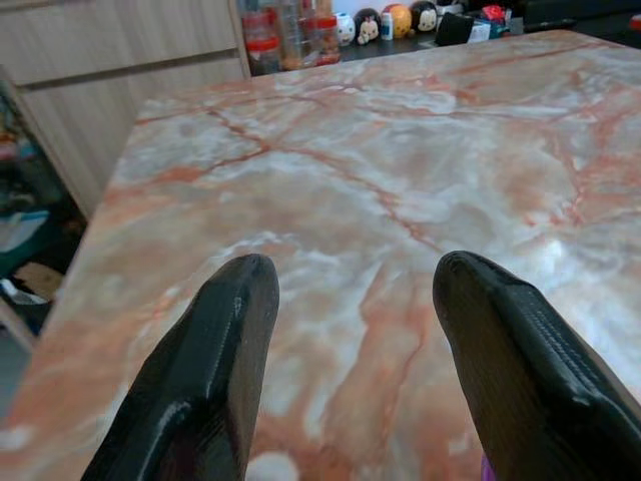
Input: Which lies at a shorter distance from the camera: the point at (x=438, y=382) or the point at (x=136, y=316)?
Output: the point at (x=438, y=382)
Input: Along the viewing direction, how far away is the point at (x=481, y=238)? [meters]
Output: 0.346 m
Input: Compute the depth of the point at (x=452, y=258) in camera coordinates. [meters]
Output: 0.102 m
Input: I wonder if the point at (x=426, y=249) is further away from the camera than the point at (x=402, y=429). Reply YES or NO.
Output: YES
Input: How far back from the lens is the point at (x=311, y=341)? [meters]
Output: 0.282 m
